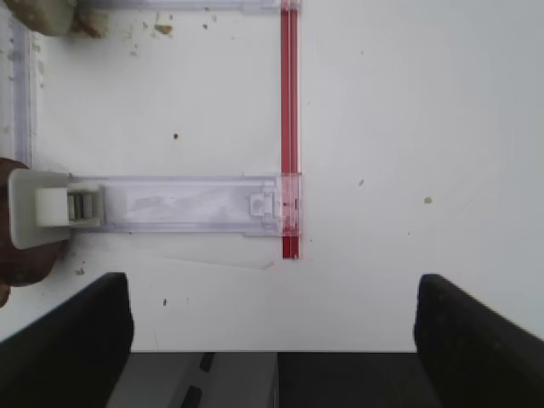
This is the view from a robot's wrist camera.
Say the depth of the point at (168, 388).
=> 279 mm.
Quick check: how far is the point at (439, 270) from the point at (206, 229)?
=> 147 mm.
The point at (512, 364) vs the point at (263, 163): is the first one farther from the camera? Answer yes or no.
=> No.
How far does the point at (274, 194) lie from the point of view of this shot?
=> 257 mm.
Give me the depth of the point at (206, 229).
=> 259 mm.
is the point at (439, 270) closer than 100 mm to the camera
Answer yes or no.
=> No.
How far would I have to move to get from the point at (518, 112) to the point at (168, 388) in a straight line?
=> 286 mm.
